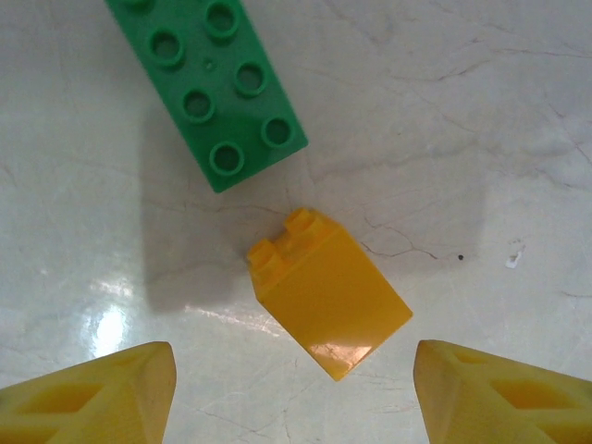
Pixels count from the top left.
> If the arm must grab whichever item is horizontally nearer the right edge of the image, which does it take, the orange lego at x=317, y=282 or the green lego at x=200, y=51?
the orange lego
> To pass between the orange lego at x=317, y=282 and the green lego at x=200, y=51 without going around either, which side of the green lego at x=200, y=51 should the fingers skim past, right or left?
right
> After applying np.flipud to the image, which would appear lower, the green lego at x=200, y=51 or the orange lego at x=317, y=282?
the green lego
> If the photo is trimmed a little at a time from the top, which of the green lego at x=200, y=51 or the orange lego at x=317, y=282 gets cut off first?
the green lego
